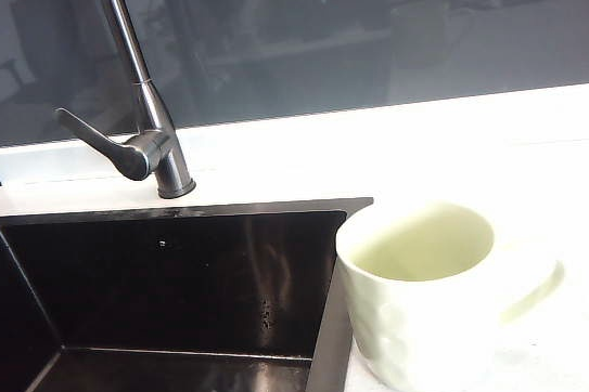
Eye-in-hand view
Operator: Sorting the faucet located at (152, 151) and the mug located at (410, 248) by pixel row counted from the top, smallest first, which ends up first in the list: the faucet or the mug?
Robot: the faucet
Operator: Suppose a toy car drives from the mug straight to the photo's left side. Does it have to cross the middle of the photo?
Robot: yes
Operator: Which way, right or left in the image, would the mug be shoved if the faucet were pushed straight into it?
Robot: right
Operator: In a y-up frame laid over the photo, is the y component of the offset vector from the faucet toward the mug positive or negative?
Robot: negative
